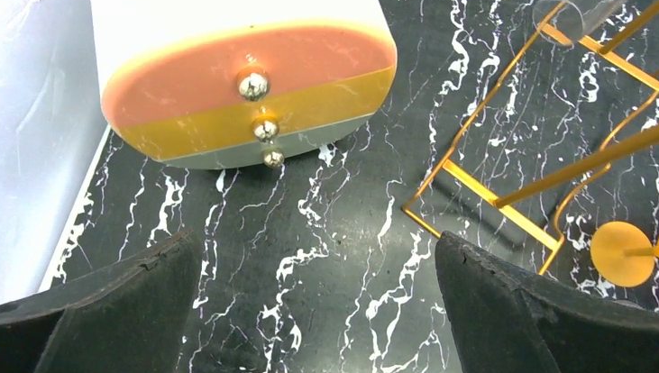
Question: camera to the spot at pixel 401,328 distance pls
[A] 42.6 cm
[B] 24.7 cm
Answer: [A] 42.6 cm

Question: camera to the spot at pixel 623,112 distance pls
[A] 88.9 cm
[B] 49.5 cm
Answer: [B] 49.5 cm

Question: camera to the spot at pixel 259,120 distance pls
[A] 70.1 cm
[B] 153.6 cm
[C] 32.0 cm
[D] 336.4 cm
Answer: [C] 32.0 cm

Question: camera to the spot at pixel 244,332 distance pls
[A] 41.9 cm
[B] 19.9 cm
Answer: [A] 41.9 cm

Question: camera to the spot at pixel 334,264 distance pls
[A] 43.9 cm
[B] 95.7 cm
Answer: [A] 43.9 cm

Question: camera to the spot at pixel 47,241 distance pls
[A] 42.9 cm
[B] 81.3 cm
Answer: [A] 42.9 cm

